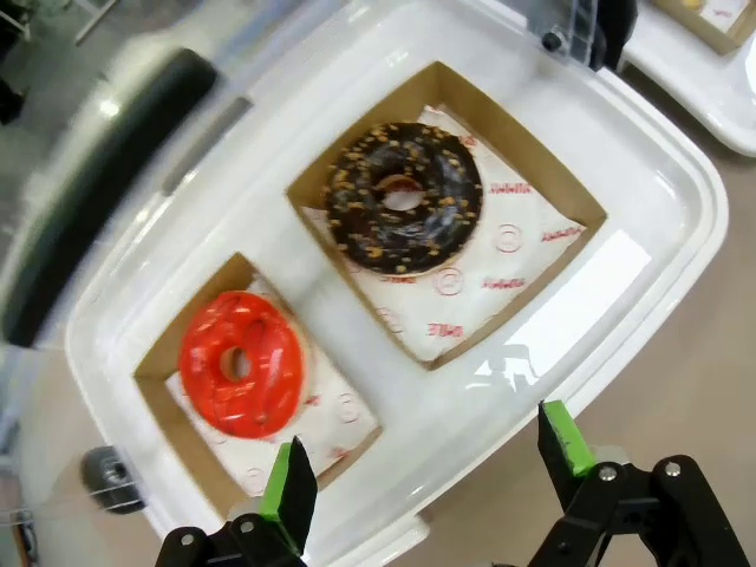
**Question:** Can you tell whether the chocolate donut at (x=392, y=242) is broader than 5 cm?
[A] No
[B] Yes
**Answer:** B

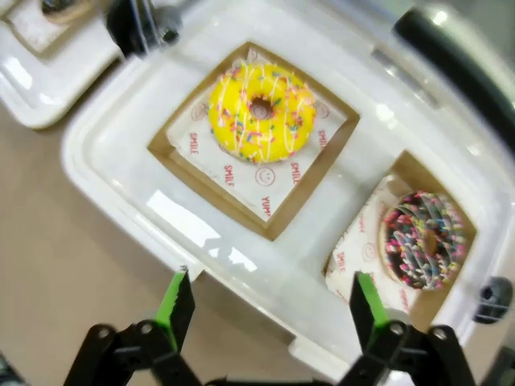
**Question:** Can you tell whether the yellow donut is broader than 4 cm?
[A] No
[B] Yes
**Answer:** B

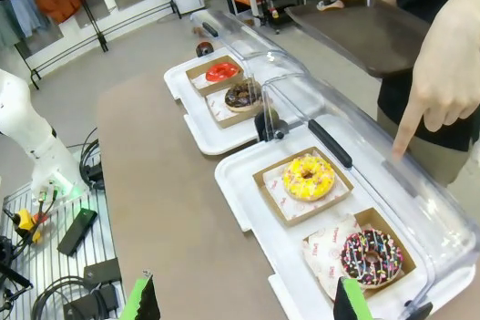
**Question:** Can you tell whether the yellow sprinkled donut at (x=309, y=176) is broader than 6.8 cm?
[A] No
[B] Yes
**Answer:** B

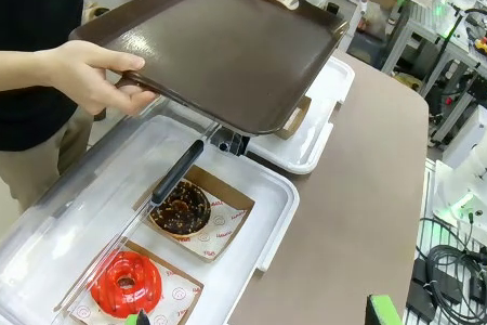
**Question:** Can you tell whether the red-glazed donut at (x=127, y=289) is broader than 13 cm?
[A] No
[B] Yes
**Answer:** A

